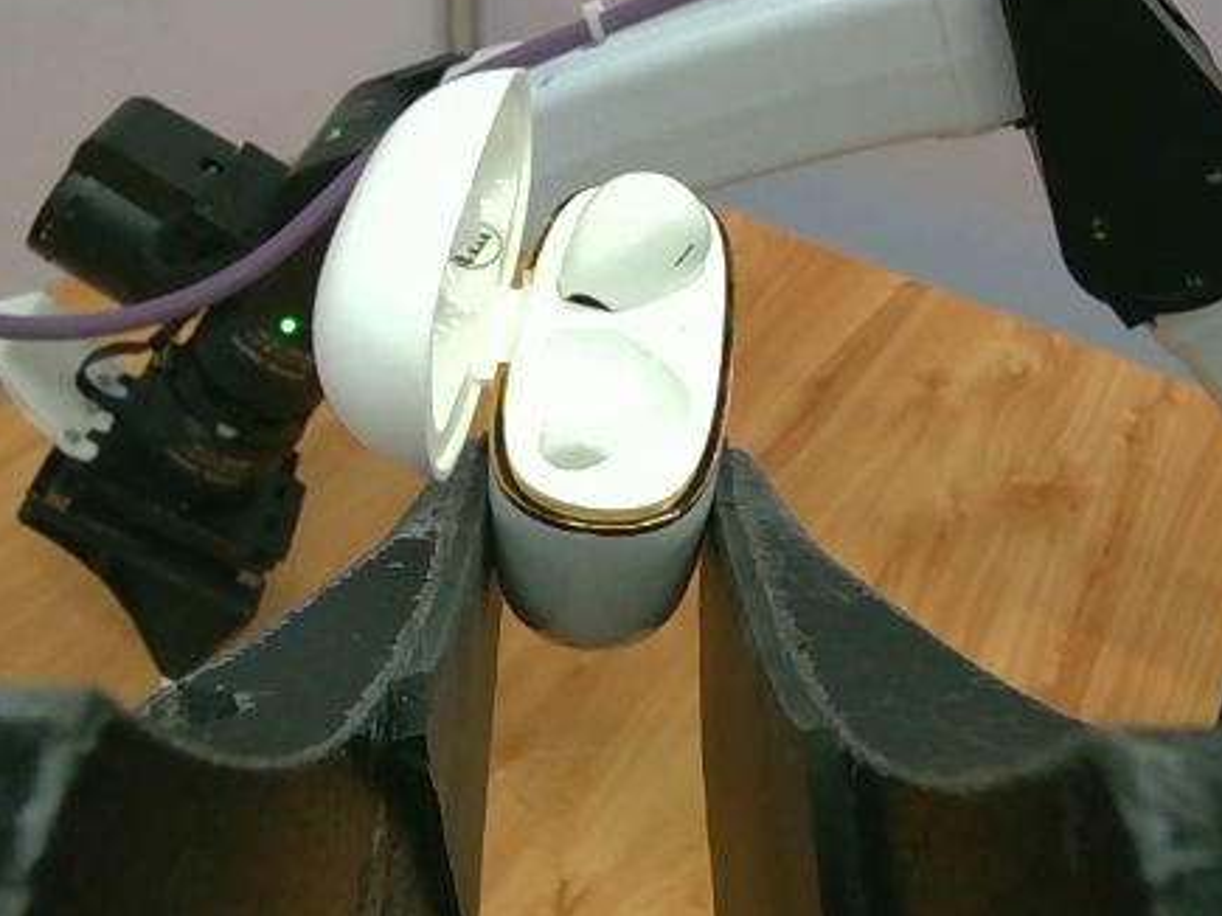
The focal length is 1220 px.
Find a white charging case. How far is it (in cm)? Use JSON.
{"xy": [450, 321], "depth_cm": 11.6}
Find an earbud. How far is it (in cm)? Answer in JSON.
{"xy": [641, 237], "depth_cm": 13.3}
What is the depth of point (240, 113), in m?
0.865
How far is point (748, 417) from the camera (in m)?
0.719
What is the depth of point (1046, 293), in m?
0.859
